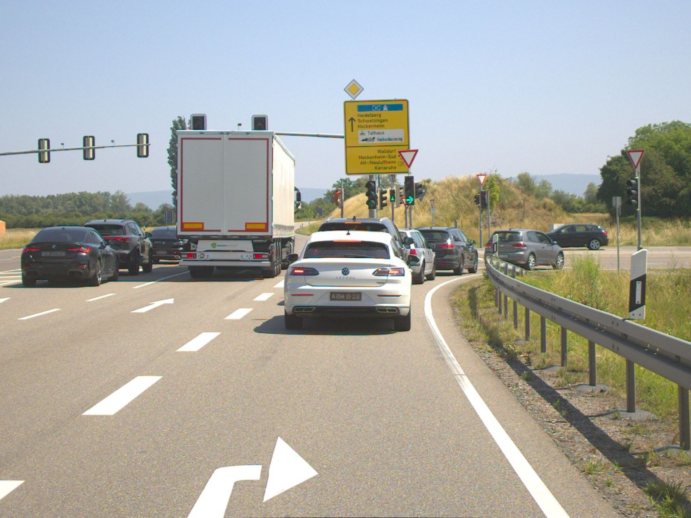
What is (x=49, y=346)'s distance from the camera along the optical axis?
18.2m

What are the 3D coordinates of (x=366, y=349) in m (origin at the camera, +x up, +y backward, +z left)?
(-1.10, -18.11, -0.26)

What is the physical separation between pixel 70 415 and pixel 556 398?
4419 millimetres

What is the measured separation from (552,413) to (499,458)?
2.59m

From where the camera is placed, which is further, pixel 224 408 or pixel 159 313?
pixel 159 313

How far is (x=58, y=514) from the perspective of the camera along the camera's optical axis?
307 inches

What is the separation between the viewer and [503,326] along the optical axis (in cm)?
2296

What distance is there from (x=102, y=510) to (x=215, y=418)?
3.78 metres

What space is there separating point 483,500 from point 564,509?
1.58 feet

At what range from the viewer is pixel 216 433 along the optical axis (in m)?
10.8

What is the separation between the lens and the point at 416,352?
58.5 ft

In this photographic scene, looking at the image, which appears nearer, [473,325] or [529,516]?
[529,516]

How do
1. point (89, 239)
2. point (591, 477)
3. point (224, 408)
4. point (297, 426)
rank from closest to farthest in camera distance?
point (591, 477)
point (297, 426)
point (224, 408)
point (89, 239)

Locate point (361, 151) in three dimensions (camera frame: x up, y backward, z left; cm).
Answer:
(435, -6018, -64)

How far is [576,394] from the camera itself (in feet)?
45.2

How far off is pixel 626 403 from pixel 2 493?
609 centimetres

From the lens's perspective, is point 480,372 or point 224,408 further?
point 480,372

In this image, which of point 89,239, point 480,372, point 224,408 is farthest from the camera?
point 89,239

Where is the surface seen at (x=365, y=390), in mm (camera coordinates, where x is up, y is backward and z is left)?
(-1221, -13830, -186)

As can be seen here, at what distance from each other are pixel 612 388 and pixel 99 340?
25.3 feet

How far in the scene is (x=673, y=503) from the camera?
832cm

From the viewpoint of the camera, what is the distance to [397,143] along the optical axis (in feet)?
197

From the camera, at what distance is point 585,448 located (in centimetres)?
1046
